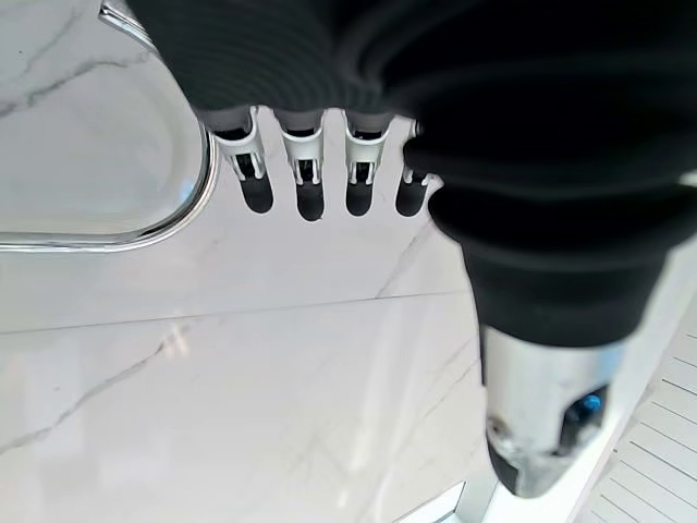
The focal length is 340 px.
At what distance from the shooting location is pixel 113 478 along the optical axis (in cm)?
50.0

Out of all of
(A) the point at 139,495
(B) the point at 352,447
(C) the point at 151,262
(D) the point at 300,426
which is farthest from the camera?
(B) the point at 352,447

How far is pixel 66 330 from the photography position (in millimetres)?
401

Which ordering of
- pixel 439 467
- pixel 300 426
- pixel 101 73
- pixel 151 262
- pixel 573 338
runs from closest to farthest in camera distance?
pixel 573 338 → pixel 101 73 → pixel 151 262 → pixel 300 426 → pixel 439 467

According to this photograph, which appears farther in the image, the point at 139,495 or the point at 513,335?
the point at 139,495

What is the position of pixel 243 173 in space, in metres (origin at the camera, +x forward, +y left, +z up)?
(0.138, 0.046, 0.044)

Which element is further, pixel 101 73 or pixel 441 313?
pixel 441 313

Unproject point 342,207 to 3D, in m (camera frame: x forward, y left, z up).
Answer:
(0.549, 0.024, 0.120)

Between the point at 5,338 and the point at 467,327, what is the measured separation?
876 millimetres

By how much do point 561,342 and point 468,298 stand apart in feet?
2.771

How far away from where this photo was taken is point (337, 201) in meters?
0.540

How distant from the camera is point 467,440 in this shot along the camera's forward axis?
3.933 ft

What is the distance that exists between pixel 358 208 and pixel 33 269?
15.66 inches

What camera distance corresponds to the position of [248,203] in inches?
6.15

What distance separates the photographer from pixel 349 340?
0.674 meters

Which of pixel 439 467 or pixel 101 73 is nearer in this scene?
pixel 101 73

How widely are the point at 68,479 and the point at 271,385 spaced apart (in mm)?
298

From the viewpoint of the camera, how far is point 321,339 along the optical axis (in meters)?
0.632

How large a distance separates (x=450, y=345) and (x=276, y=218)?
60.3 centimetres

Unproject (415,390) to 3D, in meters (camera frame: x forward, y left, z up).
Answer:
(0.880, -0.151, -0.284)

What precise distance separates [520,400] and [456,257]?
0.737 metres

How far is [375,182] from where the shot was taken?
57.1cm

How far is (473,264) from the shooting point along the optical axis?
0.197 ft
